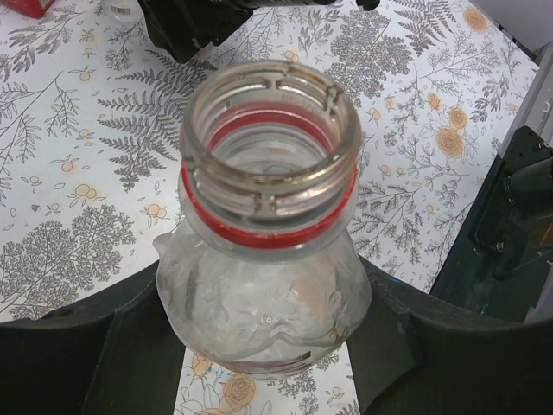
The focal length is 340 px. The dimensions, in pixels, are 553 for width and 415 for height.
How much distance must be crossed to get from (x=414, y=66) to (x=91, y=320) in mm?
468

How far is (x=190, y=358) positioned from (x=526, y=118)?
0.53 meters

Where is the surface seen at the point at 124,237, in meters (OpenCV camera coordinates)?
(-0.122, 0.022, 0.284)

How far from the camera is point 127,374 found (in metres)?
0.08

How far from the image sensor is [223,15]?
0.26 meters

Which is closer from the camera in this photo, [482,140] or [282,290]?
[282,290]

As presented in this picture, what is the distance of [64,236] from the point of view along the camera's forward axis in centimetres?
27.2

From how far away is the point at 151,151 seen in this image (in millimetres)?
308

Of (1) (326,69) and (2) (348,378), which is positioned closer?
(2) (348,378)

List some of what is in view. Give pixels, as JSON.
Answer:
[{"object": "clear plastic bottle", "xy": [260, 324]}, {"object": "red ring", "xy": [260, 235]}]

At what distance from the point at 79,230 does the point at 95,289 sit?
0.164ft

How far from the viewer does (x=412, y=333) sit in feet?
0.22

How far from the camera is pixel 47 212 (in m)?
0.27

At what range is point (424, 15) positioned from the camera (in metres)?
0.45

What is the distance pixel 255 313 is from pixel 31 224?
10.43 inches

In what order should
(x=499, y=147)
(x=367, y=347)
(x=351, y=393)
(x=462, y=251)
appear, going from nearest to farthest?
1. (x=367, y=347)
2. (x=351, y=393)
3. (x=462, y=251)
4. (x=499, y=147)

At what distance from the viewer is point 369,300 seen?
98 millimetres

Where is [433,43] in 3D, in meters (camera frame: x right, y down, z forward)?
(0.217, -0.222, 0.446)
